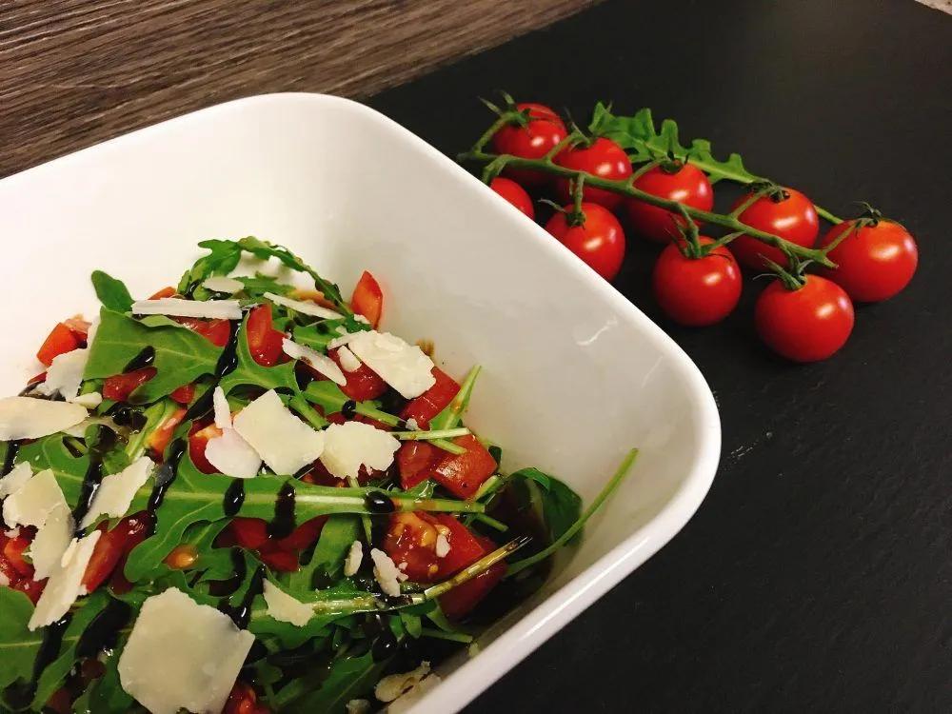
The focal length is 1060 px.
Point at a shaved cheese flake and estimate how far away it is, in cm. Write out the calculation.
Location: (188, 307)
Opposite edges: (132, 306), (240, 309)
Size in pixels = sqrt((240 - 132)^2 + (309 - 306)^2) = 108 px
Physical size ≈ 2.7 cm
Depth = focal length * physical size / size in pixels = 1060 * 2.7 / 108 = 26.5 cm
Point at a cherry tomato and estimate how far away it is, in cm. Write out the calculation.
Location: (872, 259)
Opposite edges: (828, 256), (918, 261)
Size in pixels = sqrt((918 - 828)^2 + (261 - 256)^2) = 90 px
Physical size ≈ 2.9 cm
Depth = focal length * physical size / size in pixels = 1060 * 2.9 / 90 = 34.2 cm
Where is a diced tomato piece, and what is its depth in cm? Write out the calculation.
Location: (115, 547)
Opposite edges: (83, 585), (146, 511)
Size in pixels = sqrt((146 - 83)^2 + (585 - 511)^2) = 97 px
Physical size ≈ 2.1 cm
Depth = focal length * physical size / size in pixels = 1060 * 2.1 / 97 = 22.9 cm
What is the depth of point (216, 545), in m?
0.243
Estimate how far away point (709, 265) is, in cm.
33.2
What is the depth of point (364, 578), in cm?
23.9
